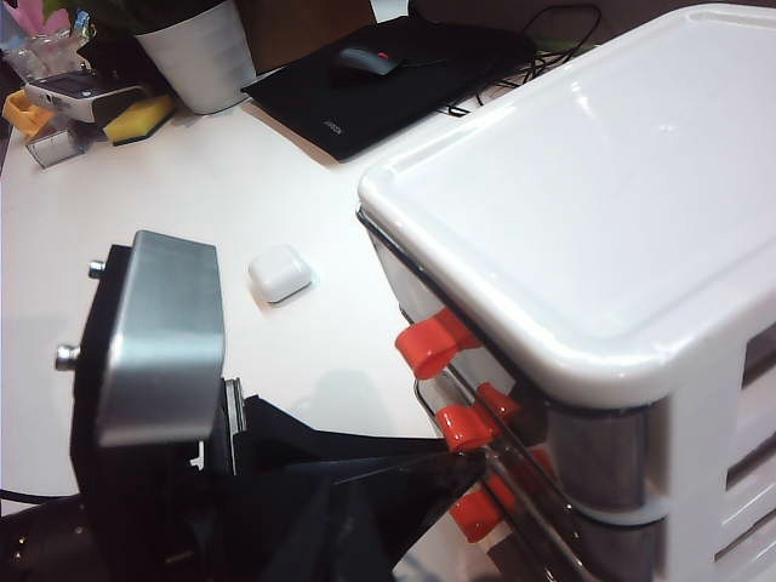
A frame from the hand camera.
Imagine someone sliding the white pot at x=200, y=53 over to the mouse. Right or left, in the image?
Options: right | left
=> right
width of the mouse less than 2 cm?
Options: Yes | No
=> No
